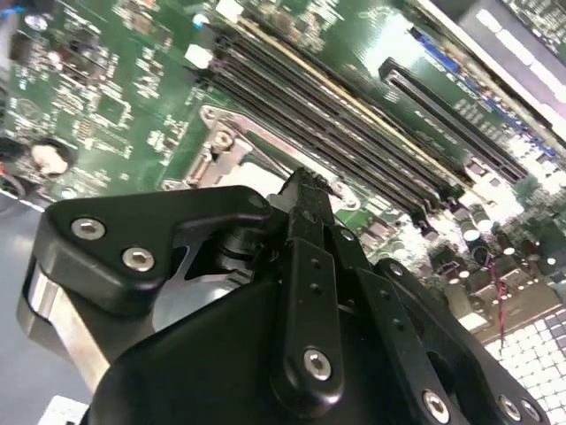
What's the distance from my viewpoint to the spot at pixel (549,317)? Answer: About 19.1 centimeters
In this picture, how far from the camera is the cpu cover at (232,150)? Answer: About 18.5 centimeters
From the spot at pixel (232,303), how far is the cpu cover at (232,150)? Answer: About 12.1 centimeters
Give the depth of the spot at pixel (56,267) relative to the camera. Answer: About 6.7 centimeters
Would you say the spot at pixel (232,303) or the spot at pixel (116,135) is farther from the camera? Answer: The spot at pixel (116,135)
Depth of the spot at pixel (392,299) from the viewer? Answer: About 9.2 centimeters
